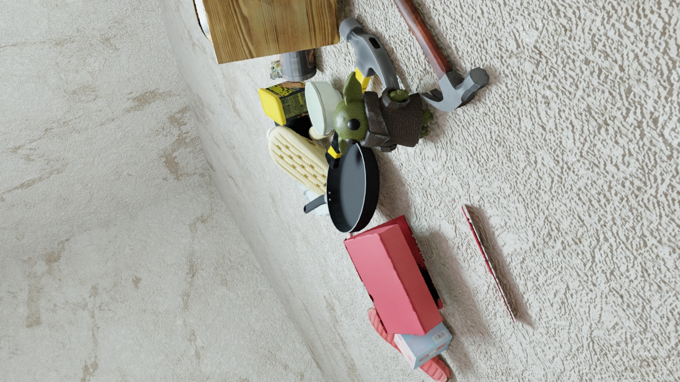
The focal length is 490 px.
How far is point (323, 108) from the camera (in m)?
1.012
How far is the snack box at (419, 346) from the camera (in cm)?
104.4
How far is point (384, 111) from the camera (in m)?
0.739
